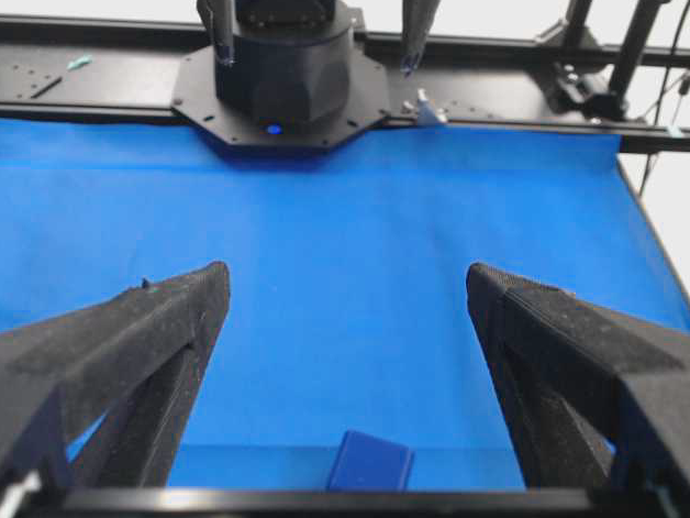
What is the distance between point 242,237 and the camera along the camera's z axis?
0.541m

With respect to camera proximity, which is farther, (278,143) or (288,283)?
(278,143)

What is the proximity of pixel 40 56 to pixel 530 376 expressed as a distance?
70.4 centimetres

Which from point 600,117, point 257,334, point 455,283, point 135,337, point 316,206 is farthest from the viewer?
point 600,117

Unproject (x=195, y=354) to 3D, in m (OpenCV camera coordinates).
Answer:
(-0.031, 0.020, 0.144)

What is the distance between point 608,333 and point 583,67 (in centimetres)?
73.5

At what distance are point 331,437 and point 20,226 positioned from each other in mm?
295

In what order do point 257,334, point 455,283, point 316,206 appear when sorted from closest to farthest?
point 257,334 < point 455,283 < point 316,206

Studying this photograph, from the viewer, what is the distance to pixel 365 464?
381 mm

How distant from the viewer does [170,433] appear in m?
0.131

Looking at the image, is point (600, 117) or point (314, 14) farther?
point (600, 117)

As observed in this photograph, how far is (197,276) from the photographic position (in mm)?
147

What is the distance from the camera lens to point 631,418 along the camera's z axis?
89 millimetres

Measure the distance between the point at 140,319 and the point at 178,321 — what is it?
0.55 inches

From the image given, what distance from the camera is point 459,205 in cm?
58.9

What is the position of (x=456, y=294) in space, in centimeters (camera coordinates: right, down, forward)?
(8.2, 2.6, 51.8)

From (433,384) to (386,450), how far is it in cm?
8.4

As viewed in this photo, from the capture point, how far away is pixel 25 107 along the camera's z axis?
2.017ft

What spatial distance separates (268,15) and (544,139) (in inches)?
10.45

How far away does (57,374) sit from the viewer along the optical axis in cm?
9.3

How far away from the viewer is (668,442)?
8.8 cm

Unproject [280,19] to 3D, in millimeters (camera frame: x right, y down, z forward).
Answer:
(-53, -198, 576)

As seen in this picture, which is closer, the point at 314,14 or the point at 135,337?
the point at 135,337
